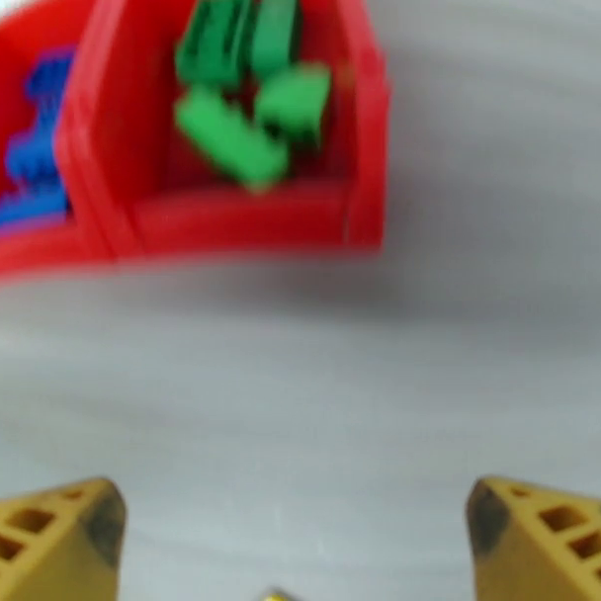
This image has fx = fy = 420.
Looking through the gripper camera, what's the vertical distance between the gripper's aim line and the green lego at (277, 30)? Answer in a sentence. The green lego at (277, 30) is 12.8 cm up.
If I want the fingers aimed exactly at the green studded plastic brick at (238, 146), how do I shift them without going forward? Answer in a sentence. Adjust 3.0 cm left and 6.7 cm up.
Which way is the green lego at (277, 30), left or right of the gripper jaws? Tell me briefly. Left, that's it.
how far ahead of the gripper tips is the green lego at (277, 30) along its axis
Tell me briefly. 16.5 cm ahead.
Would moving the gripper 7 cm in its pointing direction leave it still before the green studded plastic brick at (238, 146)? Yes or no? Yes.
